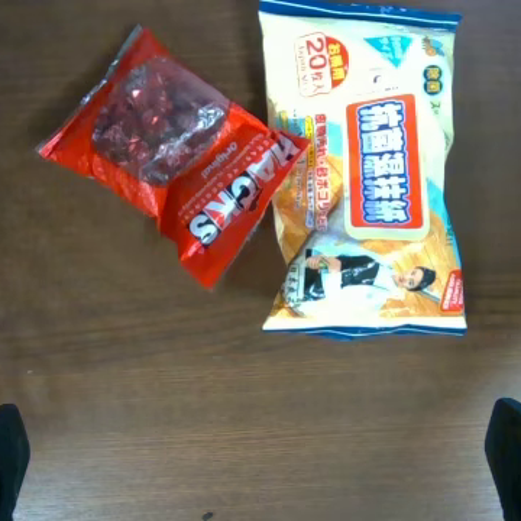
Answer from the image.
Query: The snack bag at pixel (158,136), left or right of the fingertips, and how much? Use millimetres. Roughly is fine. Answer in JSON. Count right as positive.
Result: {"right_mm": -64}
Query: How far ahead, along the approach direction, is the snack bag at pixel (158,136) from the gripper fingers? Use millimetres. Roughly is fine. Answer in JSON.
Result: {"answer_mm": 234}
